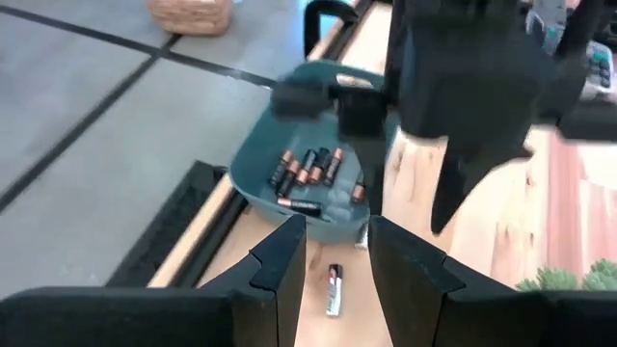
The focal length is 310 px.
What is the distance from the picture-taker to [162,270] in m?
0.317

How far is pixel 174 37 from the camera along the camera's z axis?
2.009 meters

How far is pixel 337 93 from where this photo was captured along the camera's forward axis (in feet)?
0.584

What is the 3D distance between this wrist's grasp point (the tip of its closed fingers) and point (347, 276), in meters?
0.227

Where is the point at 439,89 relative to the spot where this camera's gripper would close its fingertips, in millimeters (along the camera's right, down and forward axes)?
(35, -50, 2)

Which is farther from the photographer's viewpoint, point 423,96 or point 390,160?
point 390,160

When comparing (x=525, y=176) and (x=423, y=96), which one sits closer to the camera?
(x=423, y=96)

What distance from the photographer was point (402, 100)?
0.130 meters

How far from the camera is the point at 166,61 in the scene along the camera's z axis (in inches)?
73.61

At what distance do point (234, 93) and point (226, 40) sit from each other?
1.660ft

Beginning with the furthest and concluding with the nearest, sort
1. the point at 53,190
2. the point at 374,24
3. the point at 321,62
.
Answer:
1. the point at 53,190
2. the point at 374,24
3. the point at 321,62

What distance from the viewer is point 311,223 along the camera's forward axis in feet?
0.970

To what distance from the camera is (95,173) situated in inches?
56.14

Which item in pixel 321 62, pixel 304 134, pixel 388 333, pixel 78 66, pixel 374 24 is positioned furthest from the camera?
pixel 78 66

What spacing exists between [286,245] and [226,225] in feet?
0.905

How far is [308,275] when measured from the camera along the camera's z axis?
32.0 cm

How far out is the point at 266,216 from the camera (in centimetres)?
34.0

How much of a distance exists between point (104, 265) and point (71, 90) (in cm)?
114.2

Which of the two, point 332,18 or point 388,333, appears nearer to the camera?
point 388,333

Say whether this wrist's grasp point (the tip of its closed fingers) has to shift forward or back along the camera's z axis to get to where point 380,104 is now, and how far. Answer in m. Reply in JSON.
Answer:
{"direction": "forward", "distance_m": 0.067}

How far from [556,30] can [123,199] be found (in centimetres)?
151.8

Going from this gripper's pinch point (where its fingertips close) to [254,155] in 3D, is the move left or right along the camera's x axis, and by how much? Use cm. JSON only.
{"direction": "left", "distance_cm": 7.2}

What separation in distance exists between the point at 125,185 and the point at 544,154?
1.500 m

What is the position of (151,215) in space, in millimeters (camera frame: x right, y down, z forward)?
(-670, 164, 1303)

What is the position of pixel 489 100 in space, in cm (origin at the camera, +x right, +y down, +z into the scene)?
(6.3, -2.7, 11.0)

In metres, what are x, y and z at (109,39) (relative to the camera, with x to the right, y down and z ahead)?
(-1.320, -0.898, 2.016)

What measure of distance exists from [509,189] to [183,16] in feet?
6.855
